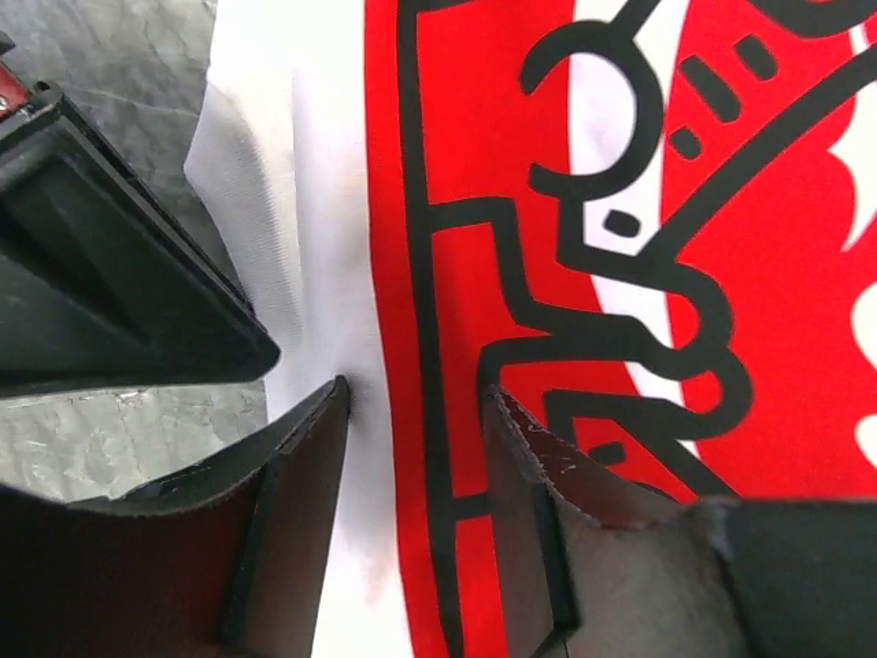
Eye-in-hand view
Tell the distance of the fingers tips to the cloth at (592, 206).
roughly 7.0 centimeters
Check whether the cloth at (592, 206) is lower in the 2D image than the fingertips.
no
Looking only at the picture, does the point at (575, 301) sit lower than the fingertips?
no
